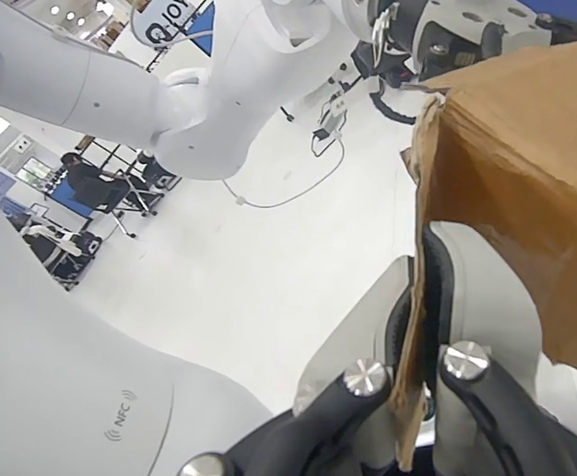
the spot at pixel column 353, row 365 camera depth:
8.5 centimetres
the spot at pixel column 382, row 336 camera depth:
9.3 centimetres
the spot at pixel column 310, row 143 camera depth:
342.4 centimetres
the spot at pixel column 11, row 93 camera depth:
45.9 centimetres
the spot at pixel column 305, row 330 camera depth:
207.5 centimetres
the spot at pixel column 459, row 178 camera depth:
12.6 centimetres
